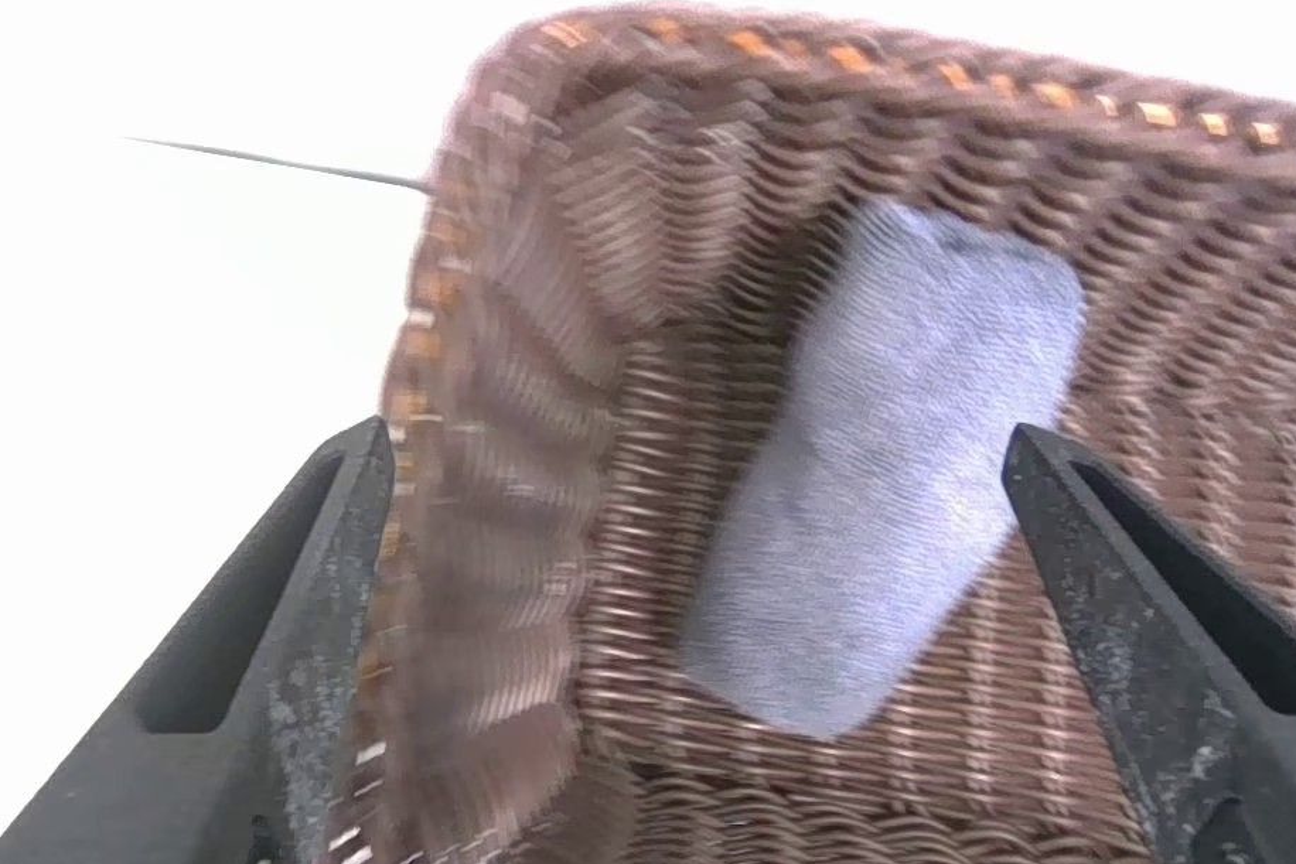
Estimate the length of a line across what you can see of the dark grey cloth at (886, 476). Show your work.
Actual size: about 12.1 cm
Endpoints: (777, 725), (993, 233)
Size in the image = sqrt((993 - 777)^2 + (725 - 233)^2) = 537 px
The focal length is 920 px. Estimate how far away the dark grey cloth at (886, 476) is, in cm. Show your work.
Depth = focal length * actual size / size in the image = 920 * 12.1 / 537 = 20.7 cm
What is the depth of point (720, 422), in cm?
26.6
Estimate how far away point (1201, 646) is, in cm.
8.0
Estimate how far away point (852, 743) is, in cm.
25.1
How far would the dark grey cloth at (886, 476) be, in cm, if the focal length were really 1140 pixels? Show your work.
Depth = focal length * actual size / size in the image = 1140 * 12.1 / 537 = 25.7 cm
